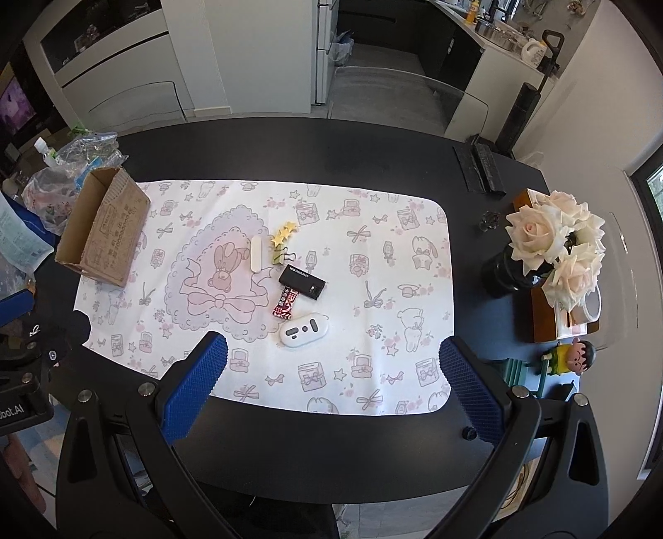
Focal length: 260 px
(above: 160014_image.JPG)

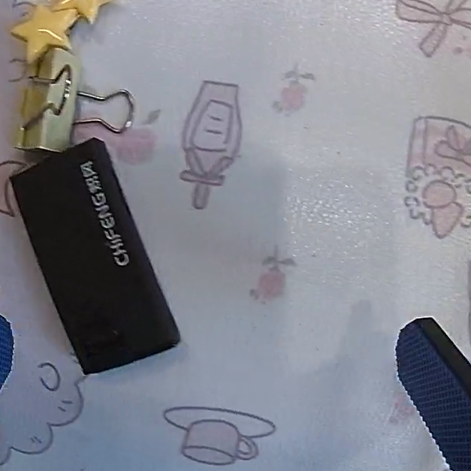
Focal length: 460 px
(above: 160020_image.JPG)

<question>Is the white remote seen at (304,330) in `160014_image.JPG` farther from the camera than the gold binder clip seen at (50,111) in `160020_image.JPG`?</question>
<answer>yes</answer>
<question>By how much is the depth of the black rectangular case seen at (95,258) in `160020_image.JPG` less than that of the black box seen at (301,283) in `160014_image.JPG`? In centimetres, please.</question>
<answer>24.5</answer>
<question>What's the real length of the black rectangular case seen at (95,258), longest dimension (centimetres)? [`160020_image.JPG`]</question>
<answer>7.6</answer>
